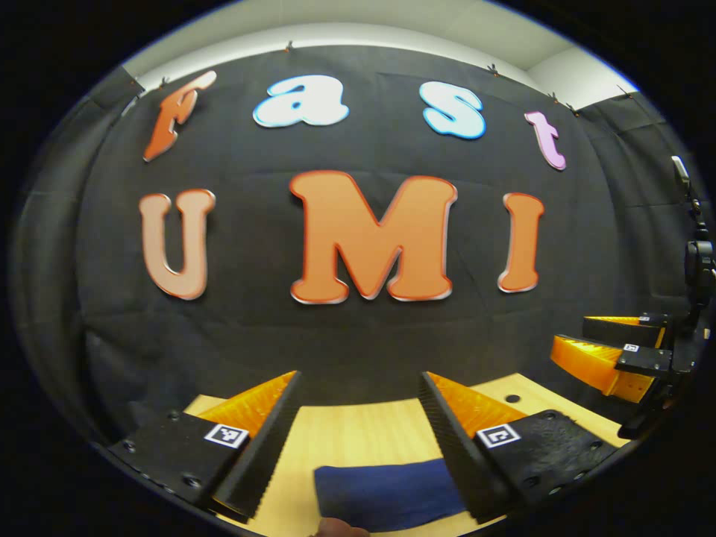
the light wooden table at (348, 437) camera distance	41.6 centimeters.
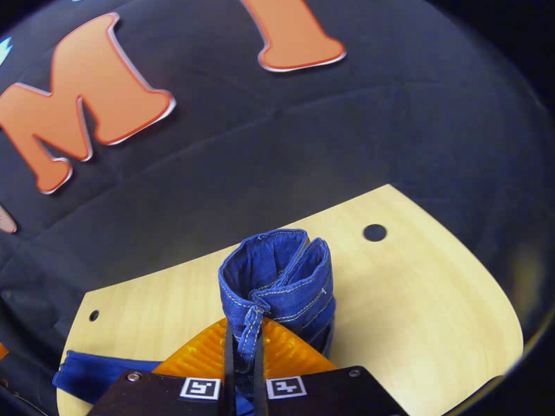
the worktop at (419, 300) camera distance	30.1 centimeters.
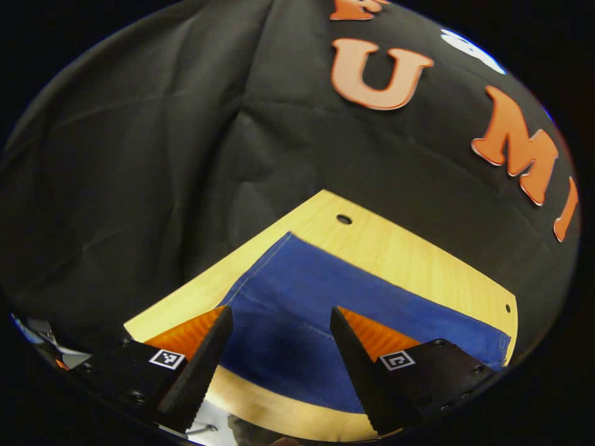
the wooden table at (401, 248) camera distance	57.4 centimeters.
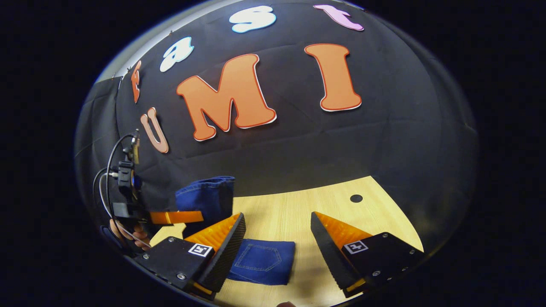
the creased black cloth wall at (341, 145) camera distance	50.4 centimeters.
